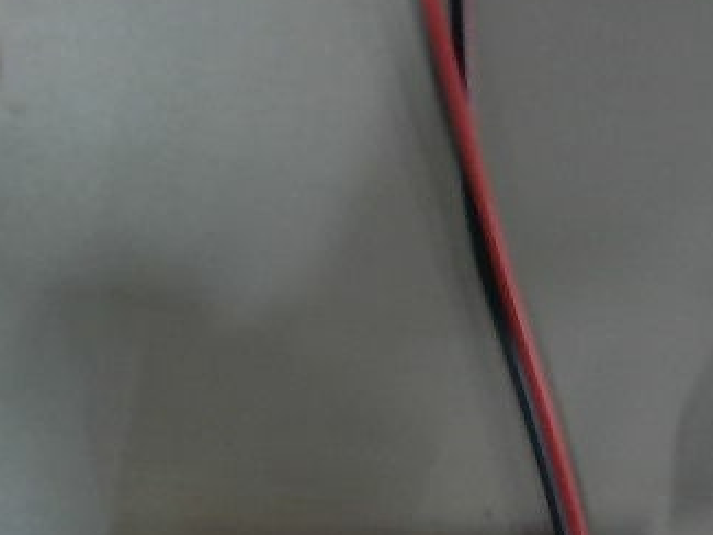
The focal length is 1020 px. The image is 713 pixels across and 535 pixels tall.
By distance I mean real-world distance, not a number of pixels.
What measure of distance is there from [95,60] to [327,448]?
70mm

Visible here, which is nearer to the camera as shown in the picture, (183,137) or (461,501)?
(183,137)

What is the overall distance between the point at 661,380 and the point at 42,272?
3.81 inches

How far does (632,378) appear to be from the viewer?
0.536 feet

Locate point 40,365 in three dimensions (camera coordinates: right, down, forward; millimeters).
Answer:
(-48, 15, 152)

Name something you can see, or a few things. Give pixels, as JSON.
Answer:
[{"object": "red-and-black wire", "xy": [470, 180]}]

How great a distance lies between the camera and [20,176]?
0.142 meters

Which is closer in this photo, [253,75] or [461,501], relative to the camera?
[253,75]

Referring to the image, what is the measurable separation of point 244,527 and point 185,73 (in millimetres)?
74

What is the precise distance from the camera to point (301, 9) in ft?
0.453

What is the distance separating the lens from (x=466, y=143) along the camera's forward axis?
14.5 cm

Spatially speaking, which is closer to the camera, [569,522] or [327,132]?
[327,132]

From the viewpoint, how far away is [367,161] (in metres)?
0.146

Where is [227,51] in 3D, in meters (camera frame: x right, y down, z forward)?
(-0.018, -0.030, 0.139)

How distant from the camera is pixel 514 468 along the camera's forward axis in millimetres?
167

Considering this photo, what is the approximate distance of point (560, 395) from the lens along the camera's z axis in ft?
0.534

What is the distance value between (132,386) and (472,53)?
0.232 ft

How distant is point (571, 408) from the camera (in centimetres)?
16.4
